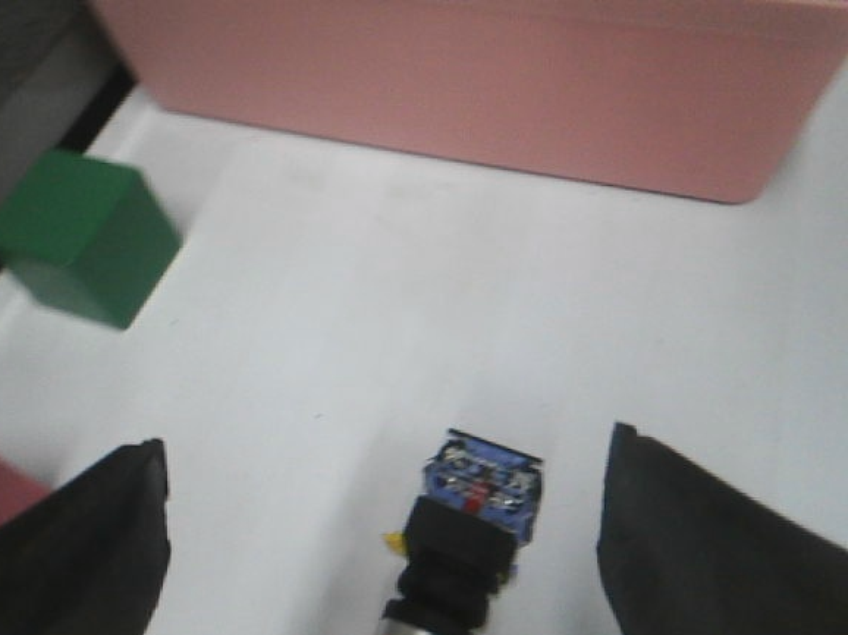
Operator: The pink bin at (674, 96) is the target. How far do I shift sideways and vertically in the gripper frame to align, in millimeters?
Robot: Move 101 mm to the right and 57 mm up.
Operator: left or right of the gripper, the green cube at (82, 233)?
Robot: For the green cube at (82, 233), it's left.
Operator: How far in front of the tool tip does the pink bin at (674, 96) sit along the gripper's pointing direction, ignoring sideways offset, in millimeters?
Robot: Looks like 155 mm.
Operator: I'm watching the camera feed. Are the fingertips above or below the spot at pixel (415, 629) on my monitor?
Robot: The fingertips appear above the spot at pixel (415, 629) in the picture.
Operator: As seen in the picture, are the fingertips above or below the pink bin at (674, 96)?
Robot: In the picture, the fingertips are below the pink bin at (674, 96).
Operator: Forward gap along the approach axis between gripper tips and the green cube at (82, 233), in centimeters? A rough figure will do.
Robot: That'd be 17 cm.
